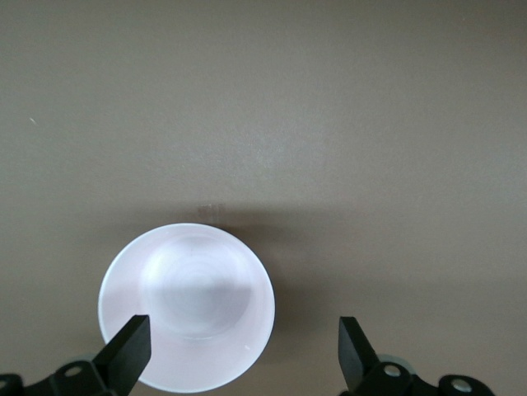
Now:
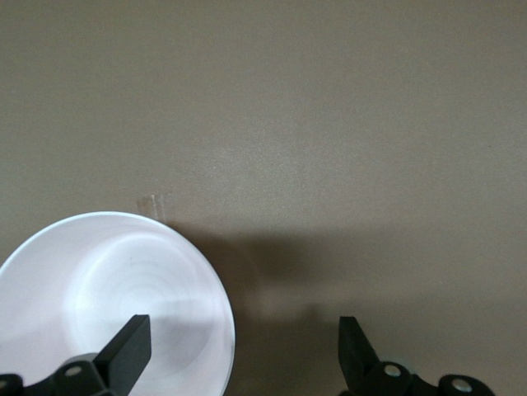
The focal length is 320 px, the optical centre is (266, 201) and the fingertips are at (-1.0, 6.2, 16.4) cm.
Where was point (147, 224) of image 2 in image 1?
[206, 229]
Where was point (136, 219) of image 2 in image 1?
[197, 227]
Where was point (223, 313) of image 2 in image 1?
[260, 288]
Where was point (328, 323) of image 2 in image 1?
[334, 291]
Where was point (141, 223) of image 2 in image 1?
[201, 229]
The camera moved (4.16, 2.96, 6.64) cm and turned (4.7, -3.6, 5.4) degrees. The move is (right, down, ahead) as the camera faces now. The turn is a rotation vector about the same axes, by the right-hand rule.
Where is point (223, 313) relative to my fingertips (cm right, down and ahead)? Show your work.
Match in image 1: (260, 288)
Lens distortion: small
With the camera's turn undone = (260, 288) rotated by (-4.7, 3.6, -5.4) degrees = (290, 316)
Shift in x = 290 - 223 = 67 px
Pixels from centre = 290 - 266 = 24 px
Depth = (focal length * move right - pixels from centre * move ahead) / shift = (320 * 4.16 - 24 * 6.64) / 67 = (1331.2 - 159.36) / 67 = 1171.84 / 67 = 17.5 cm
Right of the camera = (x - centre x) * depth / focal length = (223 - 266) * 17.5 / 320 = -2.4 cm
Down from the camera = (y - centre y) * depth / focal length = (313 - 201) * 17.5 / 320 = 6.1 cm
Offset = (right, down, depth) - fingertips = (-2.4, 6.1, 17.5) - (-1.0, 6.2, 16.4) = (-1.4, -0.1, 1.1) cm
Between the fingers? maybe
